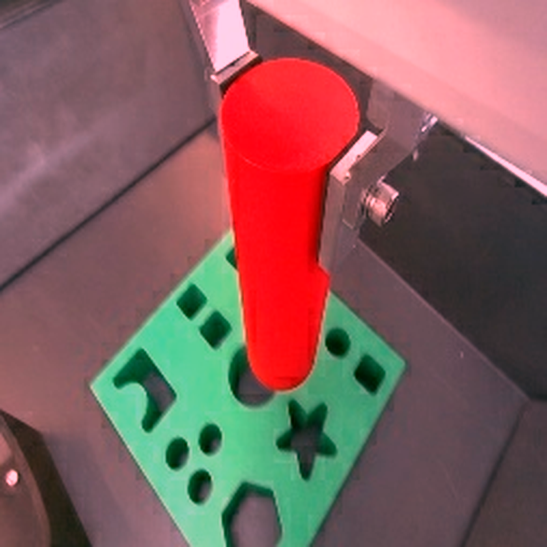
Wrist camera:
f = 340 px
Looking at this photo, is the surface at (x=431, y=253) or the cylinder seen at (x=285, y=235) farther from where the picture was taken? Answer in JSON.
{"result": "surface at (x=431, y=253)"}
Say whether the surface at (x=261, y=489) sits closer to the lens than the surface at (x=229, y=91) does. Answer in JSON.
{"result": false}
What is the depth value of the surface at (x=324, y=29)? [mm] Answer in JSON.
{"result_mm": 82}
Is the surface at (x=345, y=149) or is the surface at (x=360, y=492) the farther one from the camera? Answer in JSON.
{"result": "surface at (x=360, y=492)"}
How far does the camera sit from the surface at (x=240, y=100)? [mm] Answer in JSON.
{"result_mm": 124}
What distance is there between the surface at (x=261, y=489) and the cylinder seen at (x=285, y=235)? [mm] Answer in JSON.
{"result_mm": 245}
